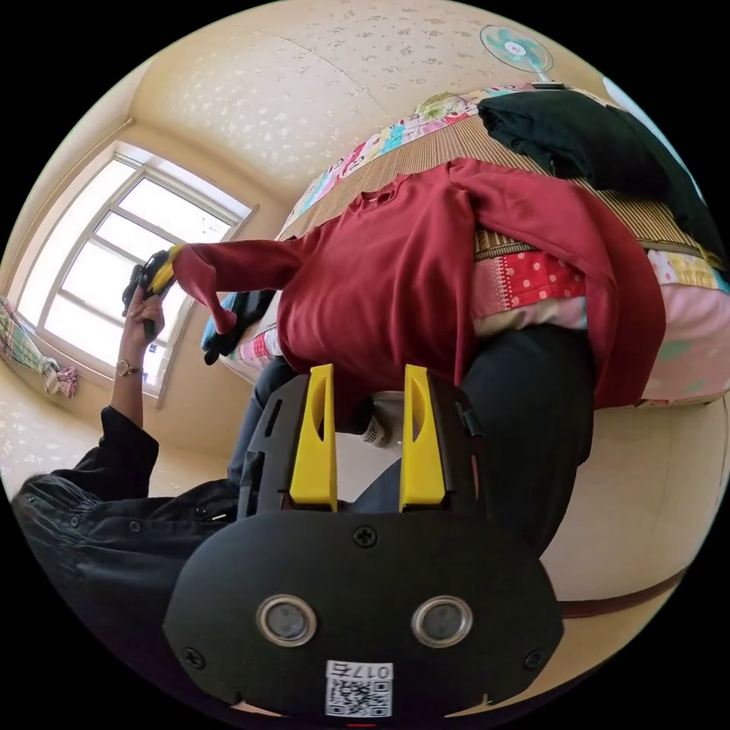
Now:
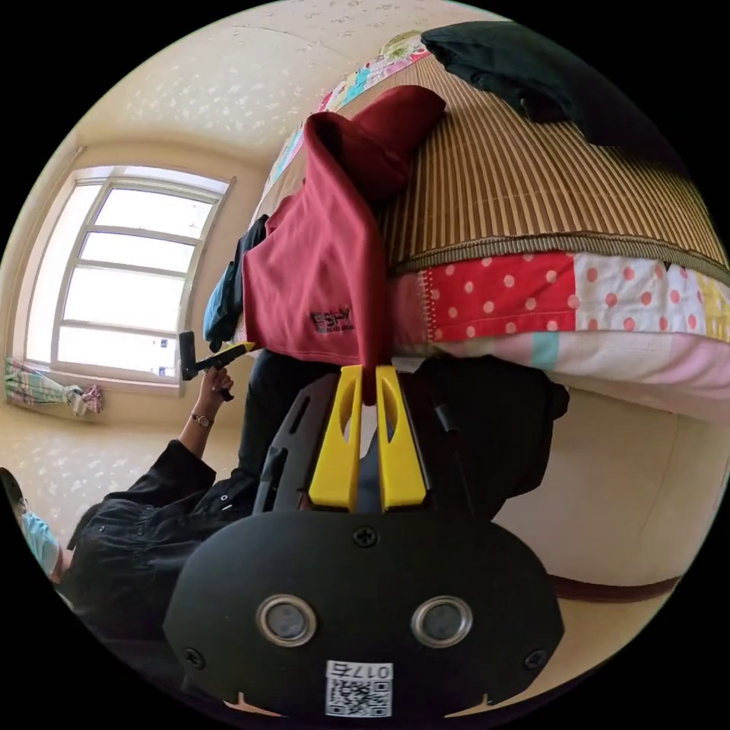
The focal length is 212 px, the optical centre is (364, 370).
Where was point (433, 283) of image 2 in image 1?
[507, 264]
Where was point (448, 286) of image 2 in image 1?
[520, 265]
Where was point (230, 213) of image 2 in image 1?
[247, 238]
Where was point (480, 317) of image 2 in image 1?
[548, 284]
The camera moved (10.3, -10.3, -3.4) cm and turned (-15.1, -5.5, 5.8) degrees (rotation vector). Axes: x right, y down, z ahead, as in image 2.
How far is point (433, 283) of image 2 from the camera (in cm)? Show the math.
Same point in image 1: (507, 264)
Lens distortion: too large to triangulate
Depth ~ 16.7 cm
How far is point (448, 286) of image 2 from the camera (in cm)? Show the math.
Same point in image 1: (520, 265)
Lens distortion: too large to triangulate
Depth ~ 15.7 cm
